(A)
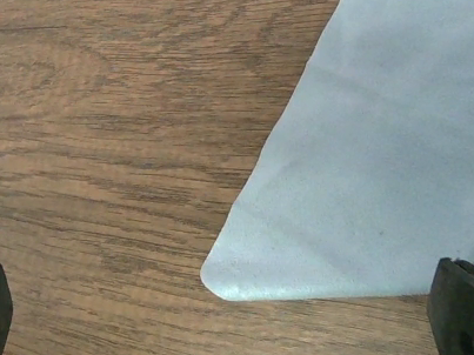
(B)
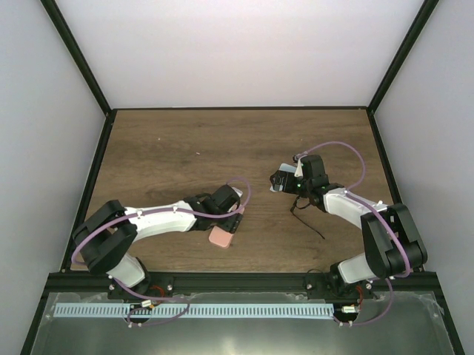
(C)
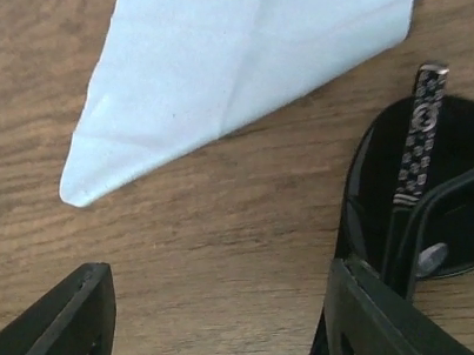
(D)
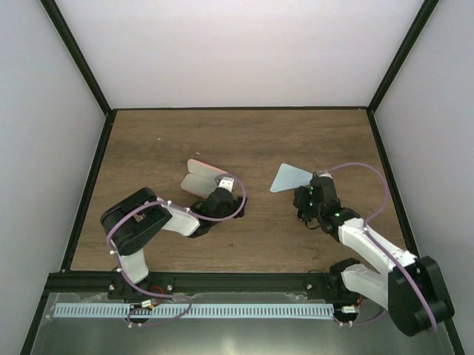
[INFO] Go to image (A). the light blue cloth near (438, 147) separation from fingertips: 9 centimeters
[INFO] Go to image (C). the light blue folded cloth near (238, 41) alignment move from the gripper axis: 1 centimeter right / 2 centimeters up
